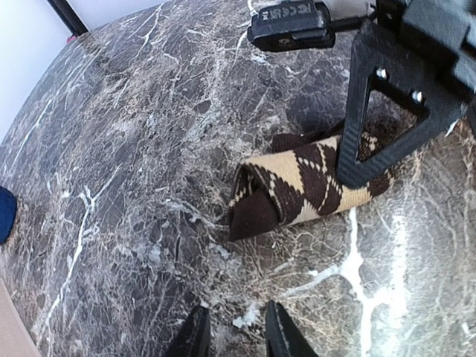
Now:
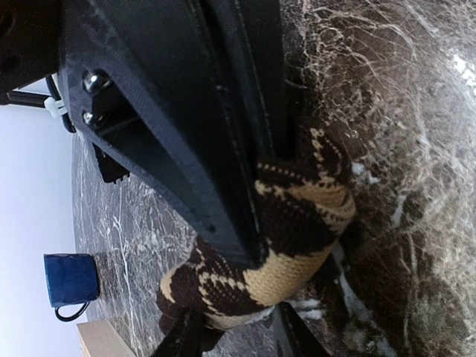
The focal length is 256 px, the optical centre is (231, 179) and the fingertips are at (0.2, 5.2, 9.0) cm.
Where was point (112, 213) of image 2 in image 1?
[85, 182]
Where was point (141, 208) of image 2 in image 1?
[148, 212]
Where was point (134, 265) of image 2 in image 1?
[98, 259]
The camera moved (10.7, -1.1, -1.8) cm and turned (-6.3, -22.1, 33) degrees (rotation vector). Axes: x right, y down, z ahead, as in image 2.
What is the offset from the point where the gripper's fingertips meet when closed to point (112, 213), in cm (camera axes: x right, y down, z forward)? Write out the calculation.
Match in image 1: (85, 182)
Lens distortion: large, but it mostly cancels out here
Without the rotation = (85, 182) rotated by (6.3, 22.1, -33) degrees = (207, 200)
Disparity in x = 207 - 112 = 95 px
Pixels from centre = 207 - 231 = -24 px
Depth = (focal length * move right - pixels from centre * move ahead) / disparity = (256 * 10.7 - (-24) * (-1.8)) / 95 = (2739.2 - 43.2) / 95 = 2696 / 95 = 28.4 cm
Right of the camera: about -14.4 cm
Down from the camera: about 4.1 cm
From the fingertips = (right, down, depth) - fingertips = (-14.4, 4.1, 28.4) - (0.2, 5.2, 9.0) = (-14.6, -1.1, 19.4) cm
Would closing now pinch that exact spot? no
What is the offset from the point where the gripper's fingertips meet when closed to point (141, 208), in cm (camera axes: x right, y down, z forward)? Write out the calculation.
Match in image 1: (148, 212)
Lens distortion: small
Without the rotation = (148, 212) rotated by (6.3, 22.1, -33) degrees = (267, 195)
Disparity in x = 267 - 141 = 126 px
Pixels from centre = 267 - 231 = 36 px
Depth = (focal length * move right - pixels from centre * move ahead) / disparity = (256 * 10.7 - 36 * (-1.8)) / 126 = (2739.2 - (-64.8)) / 126 = 2804 / 126 = 22.3 cm
Right of the camera: about -8.2 cm
Down from the camera: about 2.7 cm
From the fingertips = (right, down, depth) - fingertips = (-8.2, 2.7, 22.3) - (0.2, 5.2, 9.0) = (-8.4, -2.5, 13.3) cm
Would closing now pinch that exact spot? no
